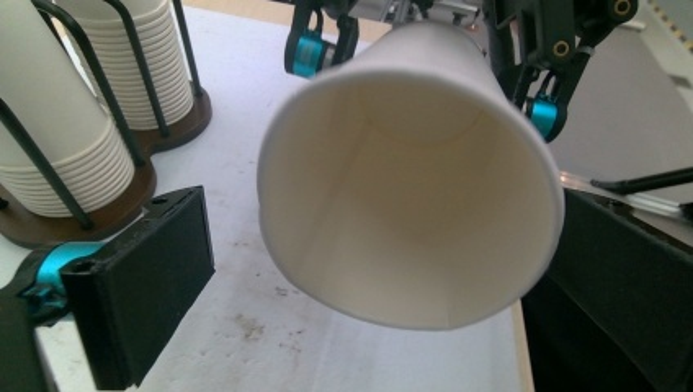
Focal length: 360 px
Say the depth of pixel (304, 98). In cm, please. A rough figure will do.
7 centimetres

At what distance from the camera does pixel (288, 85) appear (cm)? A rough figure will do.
40 centimetres

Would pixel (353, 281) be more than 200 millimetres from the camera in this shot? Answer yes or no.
No

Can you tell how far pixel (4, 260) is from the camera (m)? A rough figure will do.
0.23 metres

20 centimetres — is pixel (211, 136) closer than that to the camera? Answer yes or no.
No

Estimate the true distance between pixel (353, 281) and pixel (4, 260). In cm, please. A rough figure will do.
26 centimetres

